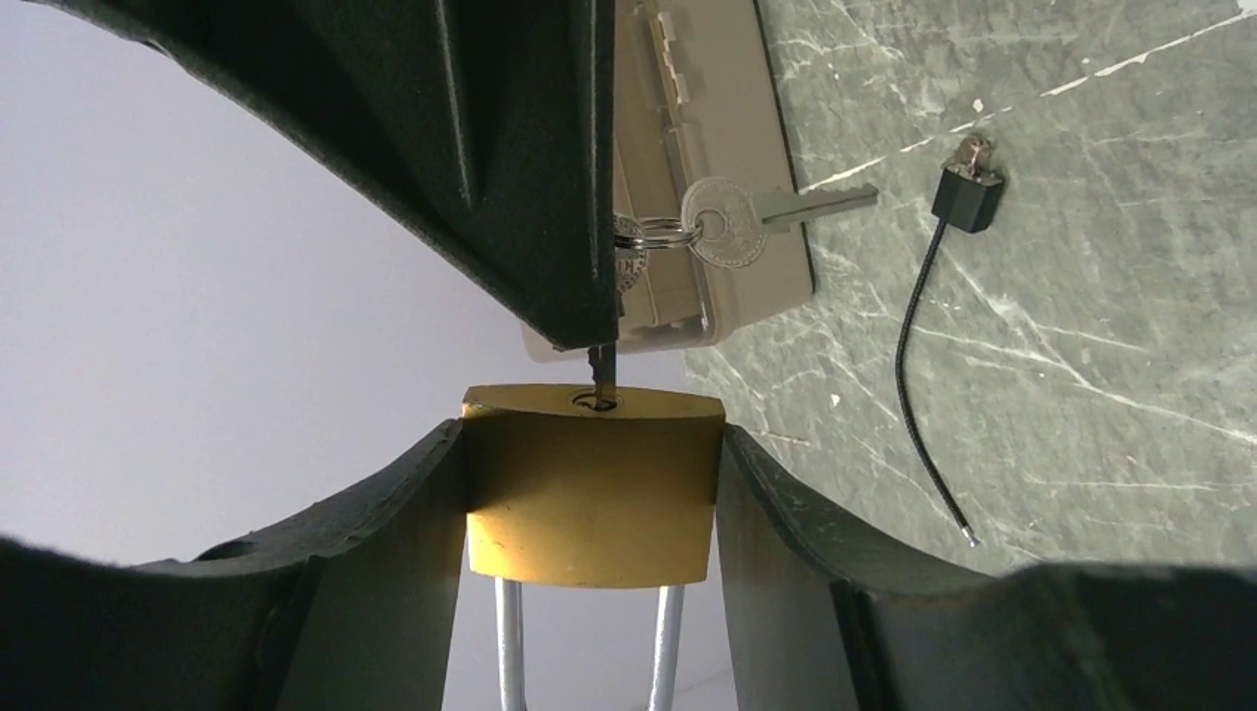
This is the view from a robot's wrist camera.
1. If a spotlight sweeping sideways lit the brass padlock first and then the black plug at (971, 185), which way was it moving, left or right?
Right
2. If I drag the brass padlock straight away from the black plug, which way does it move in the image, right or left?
Left
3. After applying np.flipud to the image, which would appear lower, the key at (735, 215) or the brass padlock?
The key
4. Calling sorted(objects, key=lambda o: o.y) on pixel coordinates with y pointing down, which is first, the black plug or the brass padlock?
The black plug
